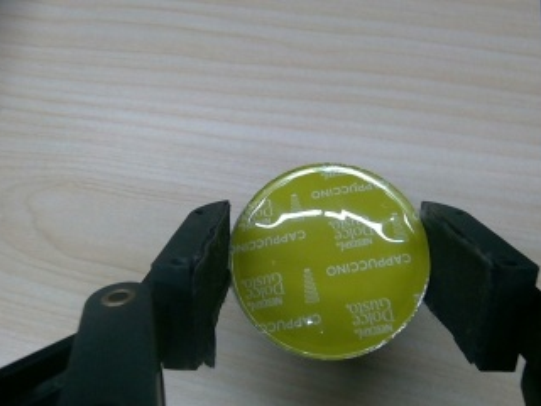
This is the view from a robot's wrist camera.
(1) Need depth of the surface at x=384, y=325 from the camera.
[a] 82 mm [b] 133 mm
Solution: [a] 82 mm
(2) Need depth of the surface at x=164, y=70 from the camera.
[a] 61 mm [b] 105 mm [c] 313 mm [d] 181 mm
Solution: [d] 181 mm
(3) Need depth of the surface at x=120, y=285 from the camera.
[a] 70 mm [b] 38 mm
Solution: [a] 70 mm
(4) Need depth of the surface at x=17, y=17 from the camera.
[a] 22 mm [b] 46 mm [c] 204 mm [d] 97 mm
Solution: [c] 204 mm
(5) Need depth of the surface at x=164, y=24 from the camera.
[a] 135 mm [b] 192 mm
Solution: [b] 192 mm
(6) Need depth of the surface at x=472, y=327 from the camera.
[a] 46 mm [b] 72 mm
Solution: [b] 72 mm
